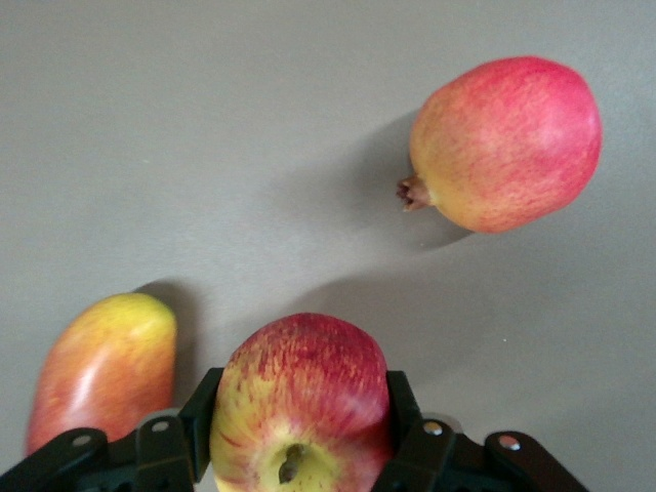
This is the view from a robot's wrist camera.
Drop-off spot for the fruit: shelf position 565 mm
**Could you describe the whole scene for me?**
Three pieces of fruit rest on or above a plain grey surface: a pomegranate at the upper right, a mango at the lower left and an apple at the bottom centre. Black gripper fingers come in from the bottom edge, on either side of the apple. The fruits cast soft shadows on the surface.

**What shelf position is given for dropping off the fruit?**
The shelf position given is 565 mm.

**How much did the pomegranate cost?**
I can't tell its price from the photo.

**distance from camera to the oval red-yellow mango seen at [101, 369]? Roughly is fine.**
180 millimetres, roughly.

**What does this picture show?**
It shows a pomegranate, a mango and an apple against a grey surface, with a black gripper around the apple.

